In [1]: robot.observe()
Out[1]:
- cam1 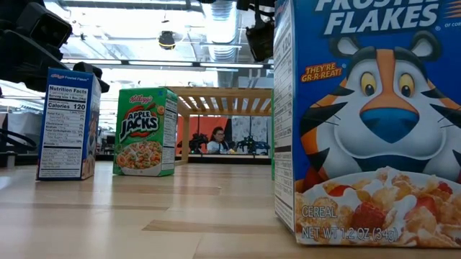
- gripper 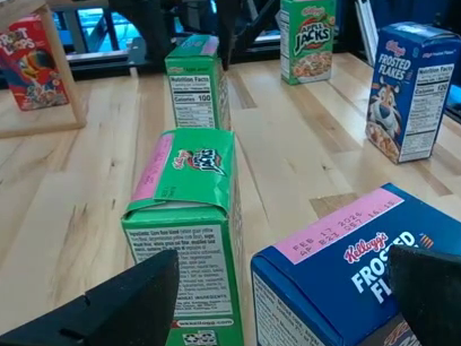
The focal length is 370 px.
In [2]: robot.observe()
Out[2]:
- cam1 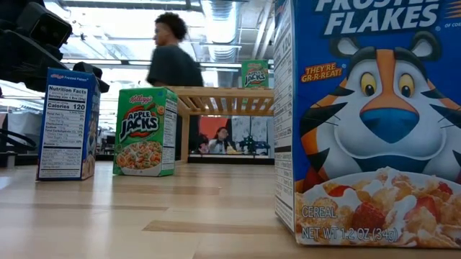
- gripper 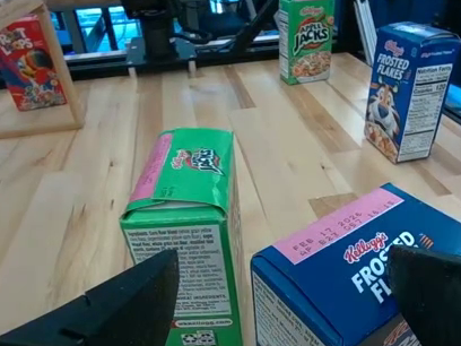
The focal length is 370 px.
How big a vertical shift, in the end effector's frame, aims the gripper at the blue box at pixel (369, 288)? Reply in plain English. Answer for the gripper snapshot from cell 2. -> Aligning the fingers with the blue box at pixel (369, 288), as seen in the wrist camera, takes a vertical move of 0.2 inches down.
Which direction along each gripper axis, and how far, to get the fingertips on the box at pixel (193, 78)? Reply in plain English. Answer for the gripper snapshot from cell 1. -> Relative to the gripper's fingertips, the box at pixel (193, 78) is positioned 2.2 inches left, 1.9 inches up and 8.9 inches forward.
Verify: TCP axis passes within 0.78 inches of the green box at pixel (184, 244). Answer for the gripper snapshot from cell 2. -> no
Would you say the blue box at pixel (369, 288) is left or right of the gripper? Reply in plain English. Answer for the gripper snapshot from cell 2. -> The blue box at pixel (369, 288) lies to the gripper's right.
